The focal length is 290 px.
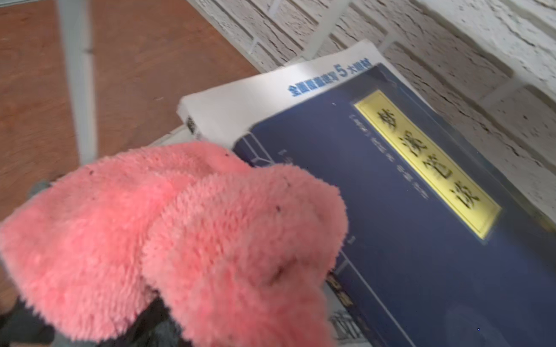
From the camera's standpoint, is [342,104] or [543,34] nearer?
[342,104]

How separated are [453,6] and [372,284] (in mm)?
342

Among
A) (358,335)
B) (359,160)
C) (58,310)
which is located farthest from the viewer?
(359,160)

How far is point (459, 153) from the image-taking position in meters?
0.206

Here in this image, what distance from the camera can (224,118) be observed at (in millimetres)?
142

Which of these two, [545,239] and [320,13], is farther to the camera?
[320,13]

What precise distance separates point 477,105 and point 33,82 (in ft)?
1.809

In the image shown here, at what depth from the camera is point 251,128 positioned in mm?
146

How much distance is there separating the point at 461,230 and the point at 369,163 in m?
0.055

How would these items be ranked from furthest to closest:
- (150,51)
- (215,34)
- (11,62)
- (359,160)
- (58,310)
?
(215,34) → (150,51) → (11,62) → (359,160) → (58,310)

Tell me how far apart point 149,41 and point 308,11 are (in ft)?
0.825

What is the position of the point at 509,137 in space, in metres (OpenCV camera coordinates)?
(0.275, -0.044, 0.396)

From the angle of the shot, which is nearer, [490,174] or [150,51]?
[490,174]

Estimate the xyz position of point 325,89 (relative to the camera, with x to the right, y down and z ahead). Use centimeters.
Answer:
(2.9, -5.1, 18.7)

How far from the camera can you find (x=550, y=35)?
1.075ft

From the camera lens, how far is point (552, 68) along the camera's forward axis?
0.343 metres

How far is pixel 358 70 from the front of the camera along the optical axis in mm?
213

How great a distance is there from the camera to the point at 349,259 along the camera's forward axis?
0.133 m

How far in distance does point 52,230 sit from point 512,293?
0.649 feet

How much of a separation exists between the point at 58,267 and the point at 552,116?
471 millimetres

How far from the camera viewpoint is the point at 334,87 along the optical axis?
0.630 ft

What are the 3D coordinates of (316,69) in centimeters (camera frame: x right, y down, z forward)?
(2.5, -6.7, 19.5)

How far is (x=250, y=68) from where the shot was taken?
1.603ft
